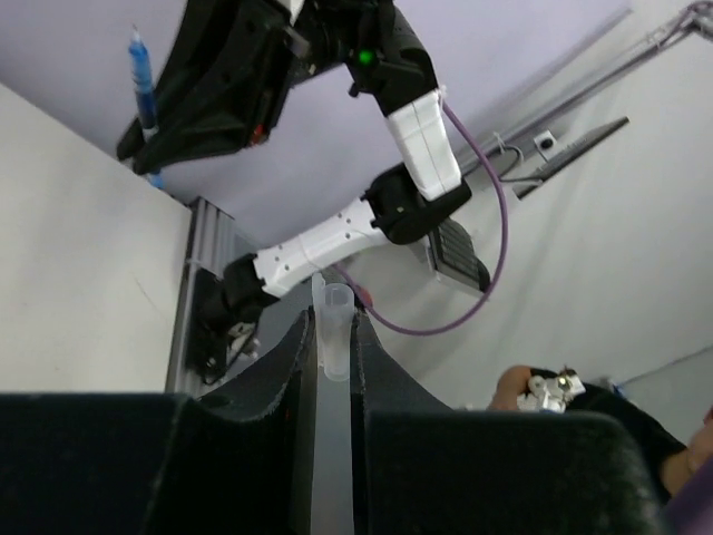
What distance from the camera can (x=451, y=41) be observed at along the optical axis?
764 millimetres

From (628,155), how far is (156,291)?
1155 mm

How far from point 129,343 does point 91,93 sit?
0.43 m

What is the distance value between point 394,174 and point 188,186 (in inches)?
18.76

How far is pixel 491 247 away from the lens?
1.29m

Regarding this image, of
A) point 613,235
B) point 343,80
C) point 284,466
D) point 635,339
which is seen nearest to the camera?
point 284,466

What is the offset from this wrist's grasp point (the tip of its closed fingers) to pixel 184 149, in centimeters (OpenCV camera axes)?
(-10.7, -9.7, 13.8)

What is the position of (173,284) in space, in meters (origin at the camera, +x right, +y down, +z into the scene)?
(-0.297, 0.024, 0.711)

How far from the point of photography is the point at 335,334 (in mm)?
140

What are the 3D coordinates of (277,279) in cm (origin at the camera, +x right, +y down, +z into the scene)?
(-11.2, 1.3, 63.5)

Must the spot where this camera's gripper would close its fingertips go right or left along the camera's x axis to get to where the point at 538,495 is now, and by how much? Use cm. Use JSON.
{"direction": "right", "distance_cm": 1.9}

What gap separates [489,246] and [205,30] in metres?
1.14

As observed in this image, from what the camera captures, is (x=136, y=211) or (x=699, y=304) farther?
(x=699, y=304)

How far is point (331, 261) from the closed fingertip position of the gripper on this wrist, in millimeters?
491

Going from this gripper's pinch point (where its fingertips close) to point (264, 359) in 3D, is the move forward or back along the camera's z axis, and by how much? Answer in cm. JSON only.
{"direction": "back", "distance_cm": 4.9}

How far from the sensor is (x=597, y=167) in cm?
112.7

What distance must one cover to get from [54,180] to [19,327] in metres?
0.24

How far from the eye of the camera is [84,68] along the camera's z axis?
679mm

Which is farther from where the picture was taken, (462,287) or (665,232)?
(665,232)

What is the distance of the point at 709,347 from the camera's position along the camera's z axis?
6.634ft

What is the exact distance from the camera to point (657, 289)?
1.61m

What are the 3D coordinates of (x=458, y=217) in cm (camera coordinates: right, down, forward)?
(27.8, -14.1, 117.1)

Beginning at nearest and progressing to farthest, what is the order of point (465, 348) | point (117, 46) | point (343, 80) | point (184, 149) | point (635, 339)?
point (184, 149)
point (117, 46)
point (343, 80)
point (465, 348)
point (635, 339)

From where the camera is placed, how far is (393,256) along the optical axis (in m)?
1.24

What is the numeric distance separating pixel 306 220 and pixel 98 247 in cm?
45.4

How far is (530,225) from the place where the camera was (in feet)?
4.12
